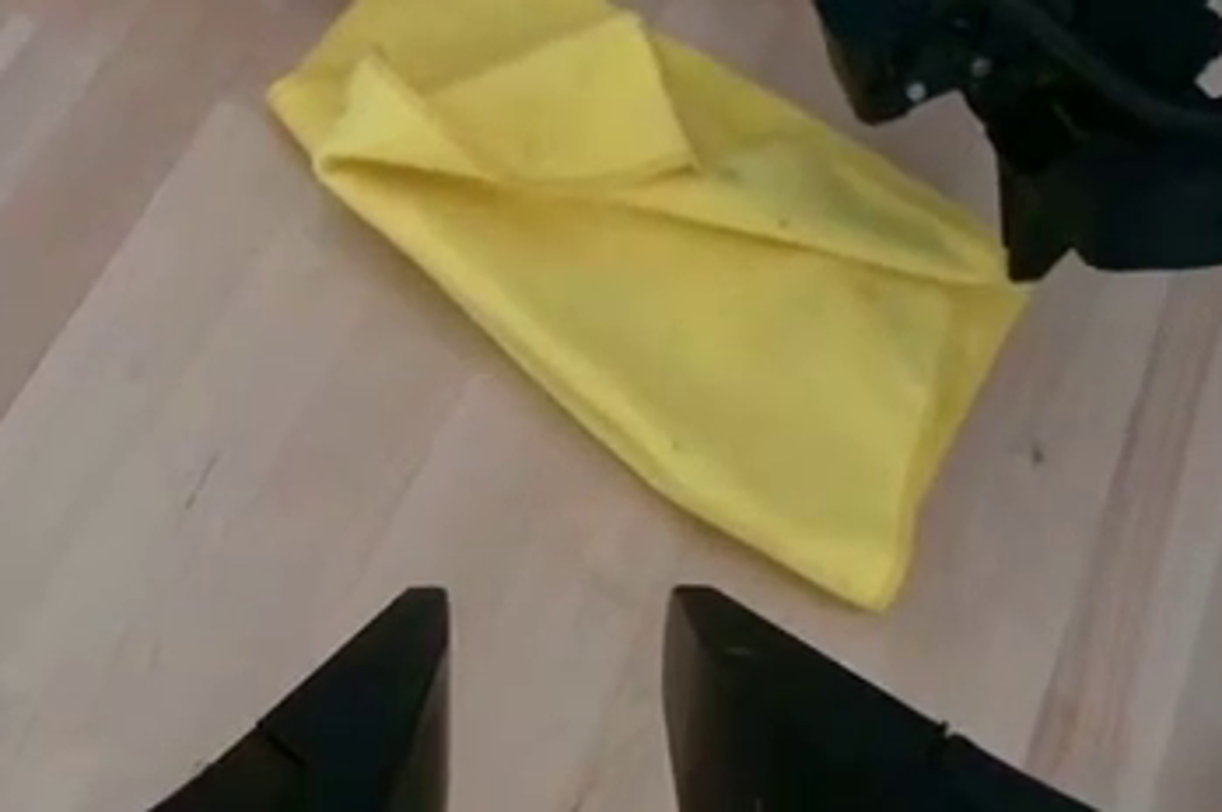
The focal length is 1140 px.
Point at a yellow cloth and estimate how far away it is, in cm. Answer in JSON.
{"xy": [733, 288], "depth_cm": 43.1}
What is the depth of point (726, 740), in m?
0.085
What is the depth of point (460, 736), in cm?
38.3
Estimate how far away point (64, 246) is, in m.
0.427
